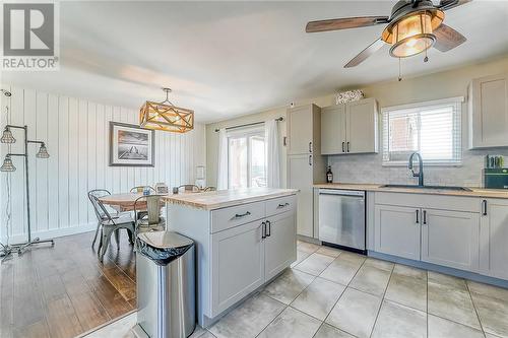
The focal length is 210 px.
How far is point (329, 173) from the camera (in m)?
3.74
